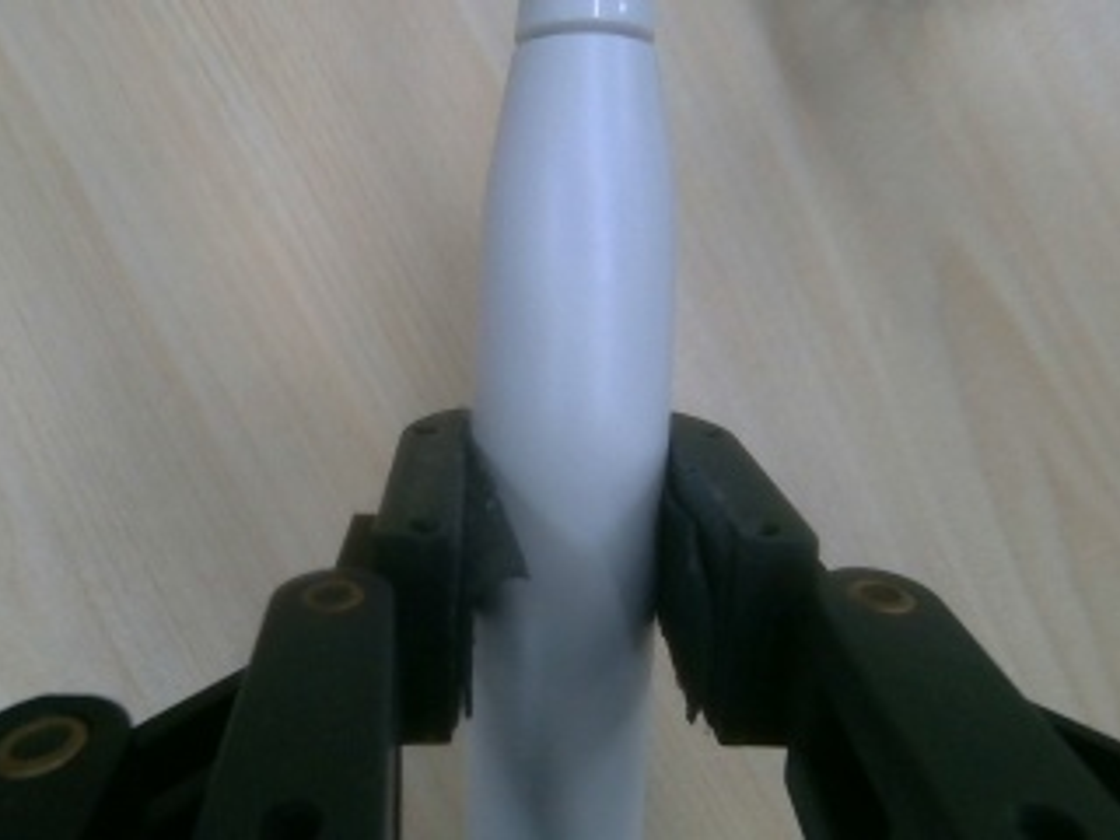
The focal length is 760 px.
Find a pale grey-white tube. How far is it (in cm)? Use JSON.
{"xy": [579, 204], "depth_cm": 8.3}
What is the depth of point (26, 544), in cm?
14.5
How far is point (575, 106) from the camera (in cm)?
8.3
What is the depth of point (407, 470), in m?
0.084
